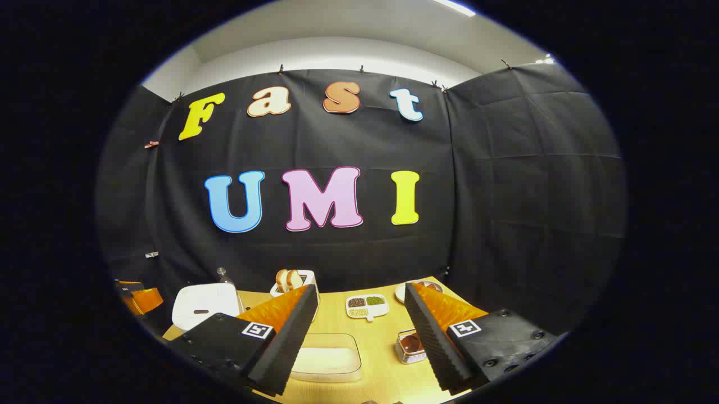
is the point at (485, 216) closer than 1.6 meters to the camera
Yes.

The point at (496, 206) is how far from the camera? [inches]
30.8 inches.

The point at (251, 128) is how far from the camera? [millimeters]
682 millimeters.

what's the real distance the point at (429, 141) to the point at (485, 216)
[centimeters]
62.8 centimeters.

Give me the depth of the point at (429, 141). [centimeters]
102.5 centimeters.

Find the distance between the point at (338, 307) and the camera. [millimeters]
593 millimeters.

